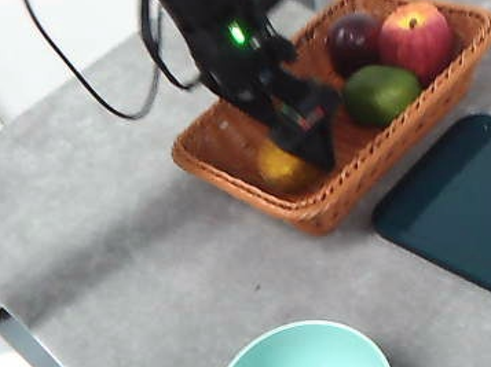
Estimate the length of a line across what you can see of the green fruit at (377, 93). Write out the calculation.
Physical size ≈ 6.2 cm
Endpoints: (352, 117), (403, 69)
Size in pixels = sqrt((403 - 352)^2 + (117 - 69)^2) = 70 px
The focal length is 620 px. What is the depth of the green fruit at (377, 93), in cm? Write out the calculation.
Distance = focal length * physical size / size in pixels = 620 * 6.2 / 70 = 54.9 cm
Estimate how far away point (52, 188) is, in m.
0.685
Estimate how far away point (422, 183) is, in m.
0.545
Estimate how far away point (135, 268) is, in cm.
57.3
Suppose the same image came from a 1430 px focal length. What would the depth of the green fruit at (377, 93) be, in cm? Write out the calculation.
Distance = focal length * physical size / size in pixels = 1430 * 6.2 / 70 = 126.7 cm
